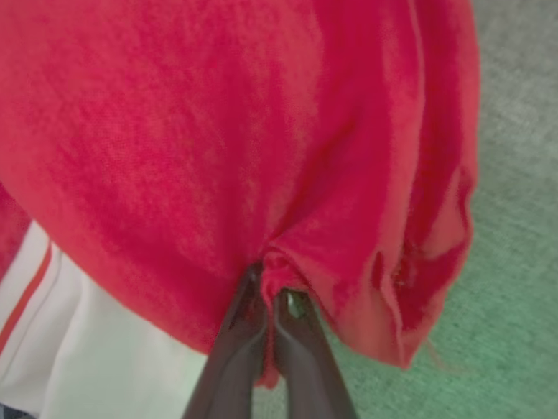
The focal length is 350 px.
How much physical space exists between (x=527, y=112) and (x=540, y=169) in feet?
0.042

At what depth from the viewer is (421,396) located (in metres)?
0.098

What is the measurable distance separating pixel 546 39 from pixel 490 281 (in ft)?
0.178

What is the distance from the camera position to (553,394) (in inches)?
3.51

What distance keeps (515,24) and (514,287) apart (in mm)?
59

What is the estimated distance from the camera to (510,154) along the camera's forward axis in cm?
8.0

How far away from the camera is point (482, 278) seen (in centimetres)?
8.7

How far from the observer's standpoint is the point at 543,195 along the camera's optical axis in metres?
0.080

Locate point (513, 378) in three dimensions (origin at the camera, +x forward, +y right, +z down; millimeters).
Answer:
(90, 59, 43)

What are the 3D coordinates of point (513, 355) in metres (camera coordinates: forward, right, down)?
(0.089, 0.058, 0.036)

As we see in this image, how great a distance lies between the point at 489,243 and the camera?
3.32 inches

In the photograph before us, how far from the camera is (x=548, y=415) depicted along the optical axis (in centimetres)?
9.1

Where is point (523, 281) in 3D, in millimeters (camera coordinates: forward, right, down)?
(85, 57, 17)

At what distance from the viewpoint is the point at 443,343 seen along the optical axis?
9.3cm

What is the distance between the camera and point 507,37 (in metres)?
0.076
